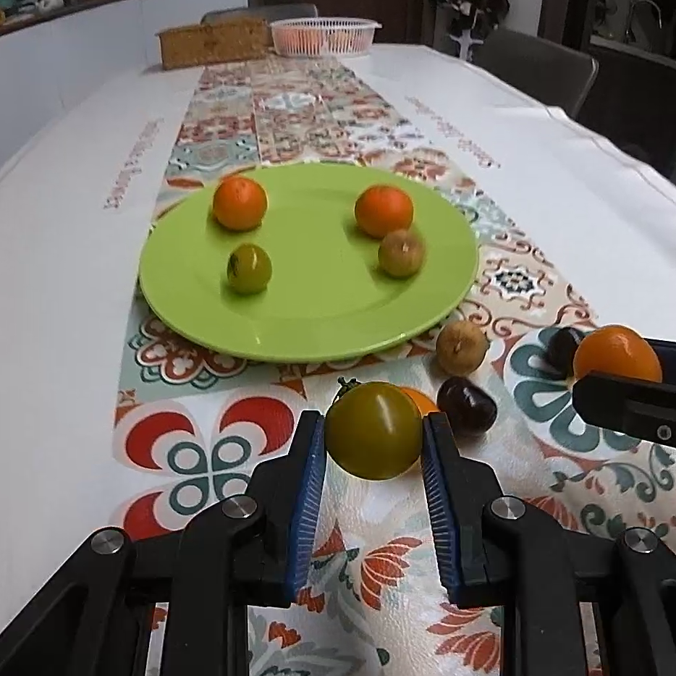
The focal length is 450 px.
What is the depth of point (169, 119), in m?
0.542
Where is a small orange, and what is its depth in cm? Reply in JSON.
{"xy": [239, 200], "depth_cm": 28.9}
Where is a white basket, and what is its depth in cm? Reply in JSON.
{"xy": [295, 37], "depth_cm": 86.4}
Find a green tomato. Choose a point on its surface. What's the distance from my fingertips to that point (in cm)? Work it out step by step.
Where the fingertips would meet: at (371, 427), depth ≈ 13.1 cm
Green tomato: at (247, 268), depth ≈ 24.3 cm
Forward = object depth - fingertip depth = 24.3 - 13.1 = 11.2 cm
Right of the fingertips ≈ -7.0 cm
Down from the fingertips ≈ -5.9 cm
Distance = √(forward² + right² + down²) = √(11.2² + (-7.0)² + (-5.9)²) = 14.5 cm
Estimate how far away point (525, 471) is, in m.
0.184
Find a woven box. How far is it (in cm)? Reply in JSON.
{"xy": [239, 40], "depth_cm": 83.8}
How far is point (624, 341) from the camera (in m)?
0.139
